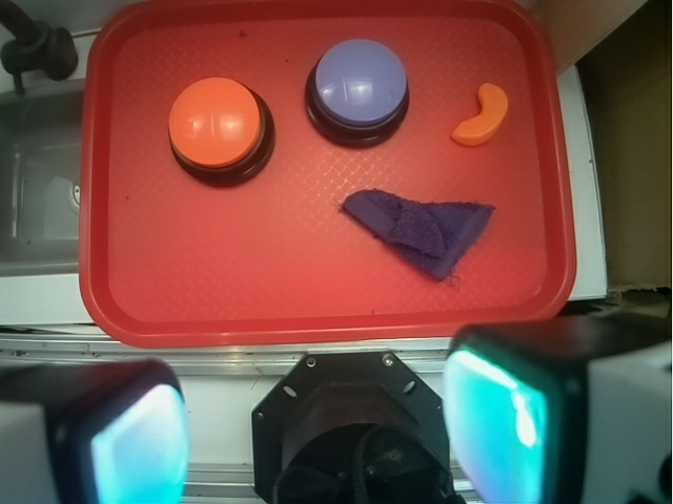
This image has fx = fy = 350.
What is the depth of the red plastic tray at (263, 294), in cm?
28.6
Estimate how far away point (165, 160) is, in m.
0.284
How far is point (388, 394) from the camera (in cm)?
26.1
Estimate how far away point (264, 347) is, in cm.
27.8
